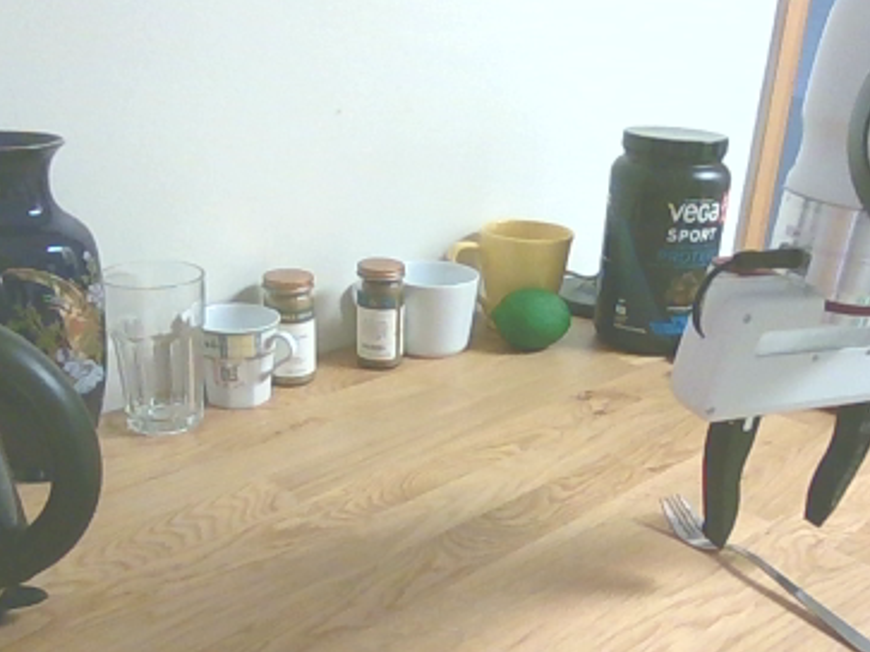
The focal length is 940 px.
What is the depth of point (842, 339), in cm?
55.9
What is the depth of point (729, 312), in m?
0.51
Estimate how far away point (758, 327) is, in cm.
52.4
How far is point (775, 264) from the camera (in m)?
0.53
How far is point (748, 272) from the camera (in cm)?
52.3
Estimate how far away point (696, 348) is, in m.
0.53
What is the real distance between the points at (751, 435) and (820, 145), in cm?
17.1
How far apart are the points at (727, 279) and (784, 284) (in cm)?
3.8
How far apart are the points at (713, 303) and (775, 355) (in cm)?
5.3
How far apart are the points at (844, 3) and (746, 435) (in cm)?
24.1
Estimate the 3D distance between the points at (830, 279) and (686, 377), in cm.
9.4
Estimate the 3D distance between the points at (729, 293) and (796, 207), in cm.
6.4
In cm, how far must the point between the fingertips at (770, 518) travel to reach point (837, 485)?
4.9
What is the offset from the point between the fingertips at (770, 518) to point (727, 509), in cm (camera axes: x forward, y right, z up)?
-3.8, -4.1, 1.0
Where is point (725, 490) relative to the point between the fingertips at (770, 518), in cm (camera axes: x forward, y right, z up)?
-4.1, -4.3, 2.2
